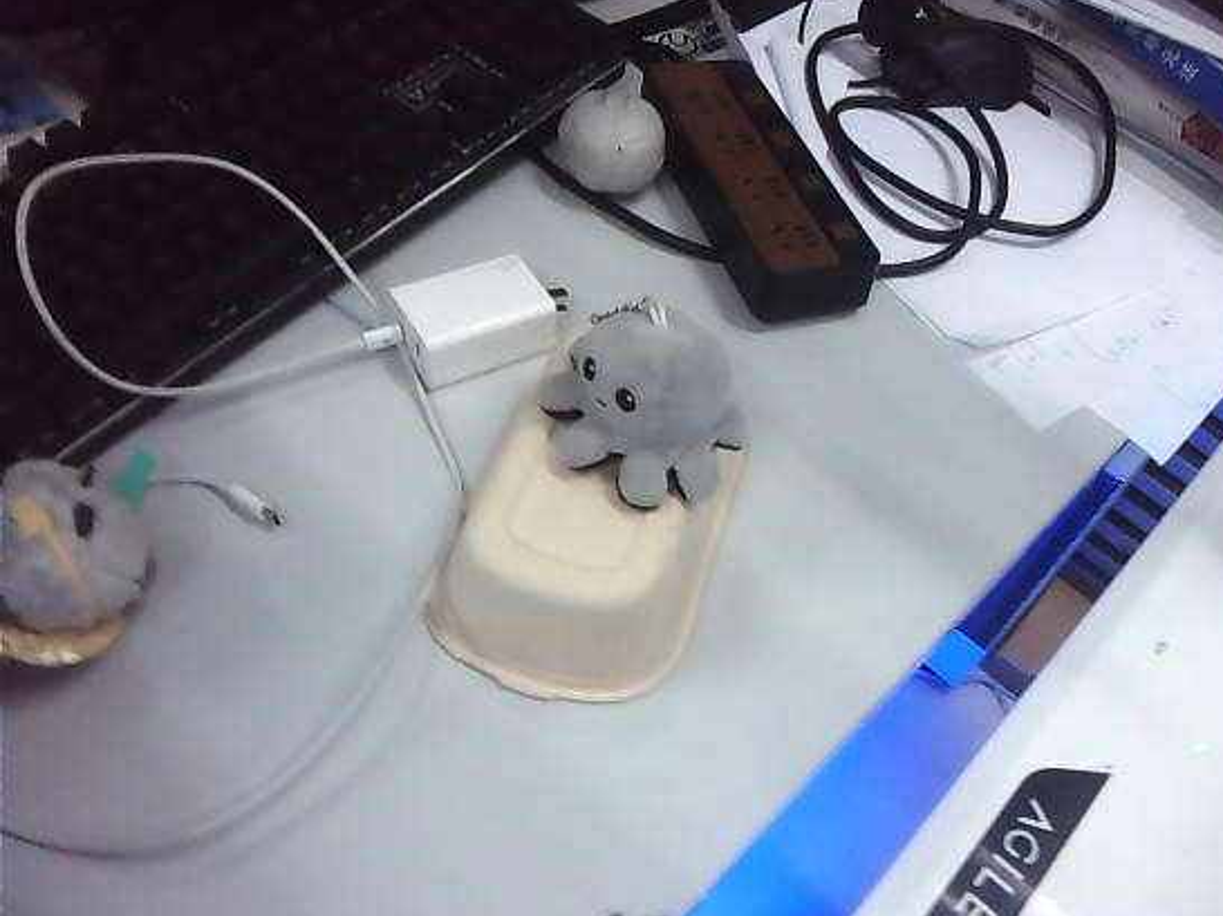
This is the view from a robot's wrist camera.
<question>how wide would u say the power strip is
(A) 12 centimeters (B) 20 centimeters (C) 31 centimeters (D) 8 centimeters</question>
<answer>(D) 8 centimeters</answer>
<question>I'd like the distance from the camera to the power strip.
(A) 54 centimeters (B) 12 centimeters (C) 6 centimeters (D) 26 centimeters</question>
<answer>(A) 54 centimeters</answer>
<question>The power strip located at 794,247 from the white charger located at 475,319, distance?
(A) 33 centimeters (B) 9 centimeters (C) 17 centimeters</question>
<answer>(C) 17 centimeters</answer>
